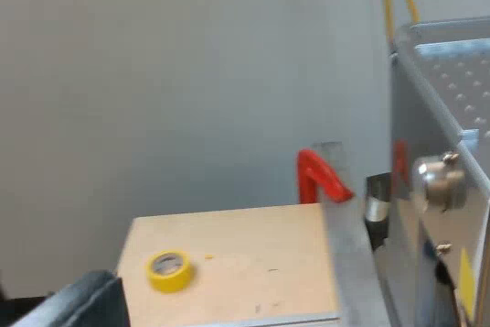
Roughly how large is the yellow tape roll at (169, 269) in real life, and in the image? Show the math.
Physical size ≈ 5.5 cm
Opposite edges: (149, 281), (189, 261)
Apparent size = √((189 - 149)² + (281 - 261)²) = 45 px
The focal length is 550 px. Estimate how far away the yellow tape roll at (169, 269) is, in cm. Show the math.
Depth = focal length · physical size / apparent size = 550 · 5.5 / 45 = 67.2 cm
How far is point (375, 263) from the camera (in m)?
0.65
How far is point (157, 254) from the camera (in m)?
0.73
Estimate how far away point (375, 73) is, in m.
0.92
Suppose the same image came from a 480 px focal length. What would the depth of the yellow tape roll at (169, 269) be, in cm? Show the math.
Depth = focal length · physical size / apparent size = 480 · 5.5 / 45 = 58.7 cm
